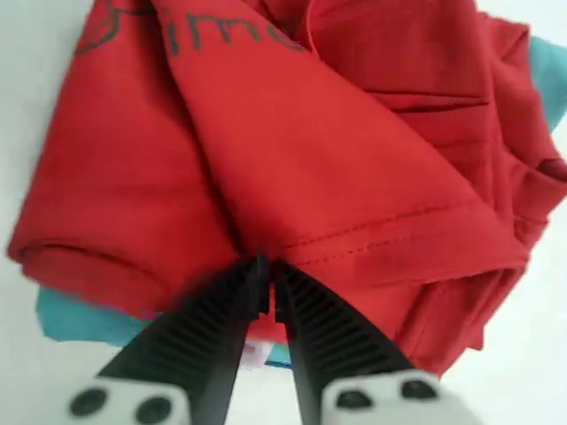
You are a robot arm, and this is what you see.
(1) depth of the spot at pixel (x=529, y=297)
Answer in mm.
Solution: 244 mm
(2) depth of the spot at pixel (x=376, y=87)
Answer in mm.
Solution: 166 mm
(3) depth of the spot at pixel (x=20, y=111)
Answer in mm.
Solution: 193 mm
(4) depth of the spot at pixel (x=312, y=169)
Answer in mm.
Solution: 150 mm
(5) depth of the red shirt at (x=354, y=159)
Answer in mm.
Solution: 154 mm
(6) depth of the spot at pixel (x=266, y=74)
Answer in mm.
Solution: 145 mm
